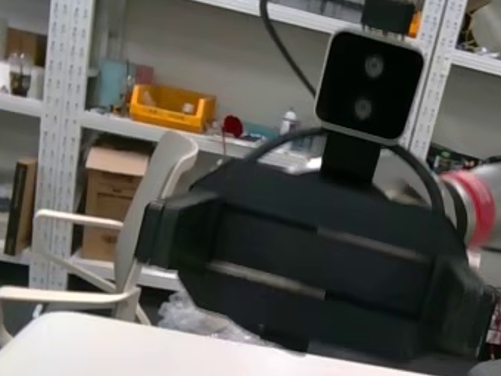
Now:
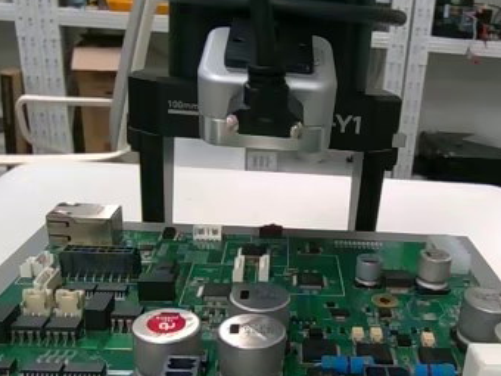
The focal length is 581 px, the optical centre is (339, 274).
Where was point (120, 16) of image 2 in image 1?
[139, 127]
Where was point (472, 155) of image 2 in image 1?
hidden
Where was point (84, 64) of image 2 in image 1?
[97, 164]
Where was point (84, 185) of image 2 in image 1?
[96, 350]
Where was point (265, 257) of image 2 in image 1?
out of view
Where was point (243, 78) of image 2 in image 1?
out of view
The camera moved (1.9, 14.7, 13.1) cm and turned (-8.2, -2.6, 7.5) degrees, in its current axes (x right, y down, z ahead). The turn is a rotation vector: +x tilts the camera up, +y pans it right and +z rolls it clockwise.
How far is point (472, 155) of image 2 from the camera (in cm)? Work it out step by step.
Match in image 1: hidden, so can't triangulate
Estimated depth ≈ 257.8 cm
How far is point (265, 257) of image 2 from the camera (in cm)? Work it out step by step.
Match in image 1: out of view, so can't triangulate
Estimated depth ≈ 23.3 cm
